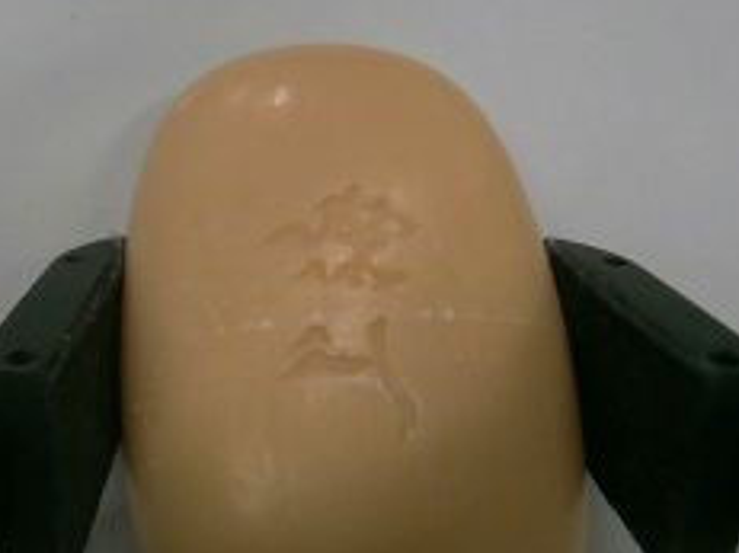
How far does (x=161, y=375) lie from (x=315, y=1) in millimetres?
87

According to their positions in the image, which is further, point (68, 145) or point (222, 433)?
point (68, 145)

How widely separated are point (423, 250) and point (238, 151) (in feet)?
0.08

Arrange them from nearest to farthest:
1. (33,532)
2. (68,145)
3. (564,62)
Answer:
(33,532) < (68,145) < (564,62)

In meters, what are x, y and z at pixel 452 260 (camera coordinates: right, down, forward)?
(0.009, -0.002, 0.080)

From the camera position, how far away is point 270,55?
0.09 metres

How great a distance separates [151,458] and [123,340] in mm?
16

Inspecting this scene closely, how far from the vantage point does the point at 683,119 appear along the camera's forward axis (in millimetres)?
133

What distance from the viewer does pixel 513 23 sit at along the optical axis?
0.445 ft

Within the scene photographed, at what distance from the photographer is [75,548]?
0.07 m

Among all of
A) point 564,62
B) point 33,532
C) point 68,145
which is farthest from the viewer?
point 564,62

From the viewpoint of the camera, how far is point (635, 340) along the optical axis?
79 millimetres

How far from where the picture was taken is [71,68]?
0.12 m

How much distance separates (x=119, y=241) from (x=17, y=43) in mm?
58

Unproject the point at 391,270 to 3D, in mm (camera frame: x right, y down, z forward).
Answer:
(2, -1, 77)

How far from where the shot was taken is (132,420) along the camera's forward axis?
0.07m

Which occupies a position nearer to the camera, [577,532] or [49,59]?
[577,532]

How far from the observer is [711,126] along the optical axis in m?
0.13

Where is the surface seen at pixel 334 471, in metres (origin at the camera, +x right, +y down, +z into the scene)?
(-0.004, 0.019, 0.068)

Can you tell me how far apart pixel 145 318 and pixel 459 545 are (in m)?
0.04

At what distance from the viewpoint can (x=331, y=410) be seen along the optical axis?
0.230 feet

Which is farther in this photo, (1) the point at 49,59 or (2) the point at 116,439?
(1) the point at 49,59
